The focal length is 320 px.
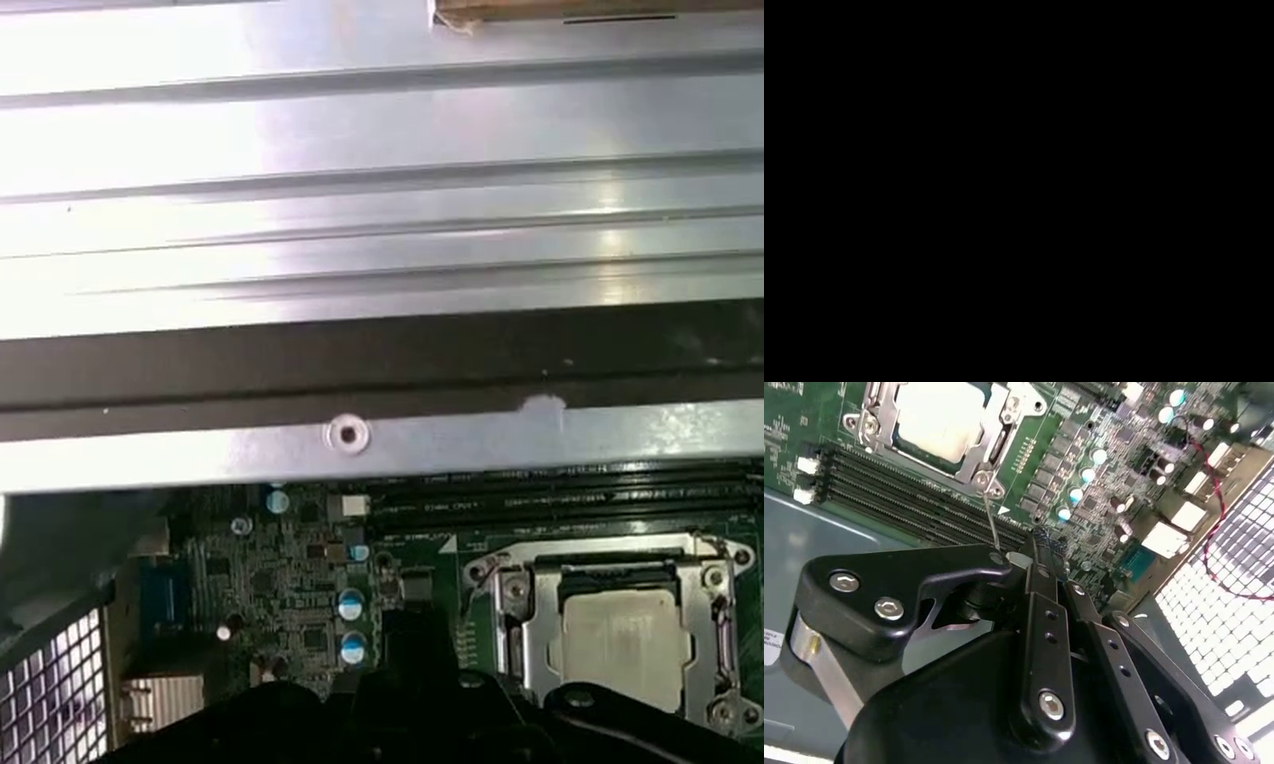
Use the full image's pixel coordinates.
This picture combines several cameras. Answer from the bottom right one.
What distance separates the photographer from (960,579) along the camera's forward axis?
0.10 metres

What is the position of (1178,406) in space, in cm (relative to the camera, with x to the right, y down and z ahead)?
(8.8, -9.0, 17.1)

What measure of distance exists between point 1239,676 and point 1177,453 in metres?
0.13

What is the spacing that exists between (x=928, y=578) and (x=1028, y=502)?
0.13 meters

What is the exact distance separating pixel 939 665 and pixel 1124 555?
0.19 metres

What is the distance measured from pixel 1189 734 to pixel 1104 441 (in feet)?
0.53

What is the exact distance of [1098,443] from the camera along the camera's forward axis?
18.8cm

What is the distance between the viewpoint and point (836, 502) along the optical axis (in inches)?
8.09

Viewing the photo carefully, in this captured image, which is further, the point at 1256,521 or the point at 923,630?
the point at 1256,521

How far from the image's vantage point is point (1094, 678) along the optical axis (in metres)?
0.08

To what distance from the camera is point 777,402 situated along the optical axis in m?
0.18

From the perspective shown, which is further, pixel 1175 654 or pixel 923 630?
pixel 1175 654

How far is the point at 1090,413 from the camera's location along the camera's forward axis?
0.18 m

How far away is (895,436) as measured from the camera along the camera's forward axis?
182 mm

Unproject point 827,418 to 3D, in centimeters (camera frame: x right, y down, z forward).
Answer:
(-11.1, -8.9, 18.2)

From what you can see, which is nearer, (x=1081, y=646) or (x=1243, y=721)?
(x=1081, y=646)

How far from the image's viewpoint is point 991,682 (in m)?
0.07

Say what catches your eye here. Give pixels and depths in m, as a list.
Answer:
- cpu cover (997,441): 0.184 m
